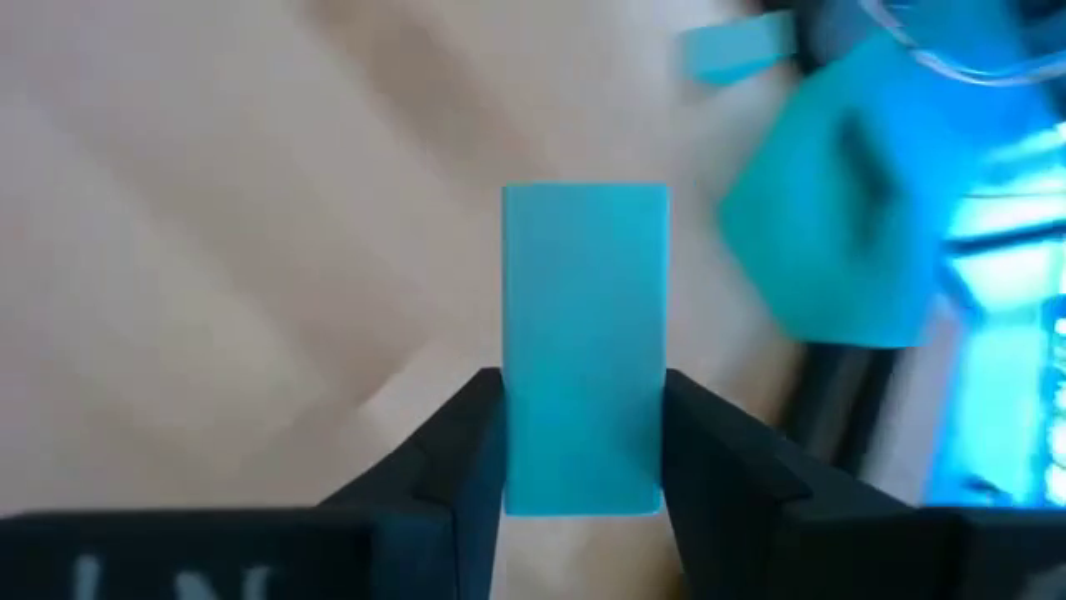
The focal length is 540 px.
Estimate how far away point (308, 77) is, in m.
0.207
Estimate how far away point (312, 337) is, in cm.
19.4
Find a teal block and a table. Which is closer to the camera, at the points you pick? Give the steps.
Teal block: pixel (582, 340), depth ≈ 9.4 cm
Table: pixel (202, 250), depth ≈ 18.1 cm
Comparison: 9.4 < 18.1
Closer: teal block
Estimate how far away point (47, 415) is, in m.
0.155
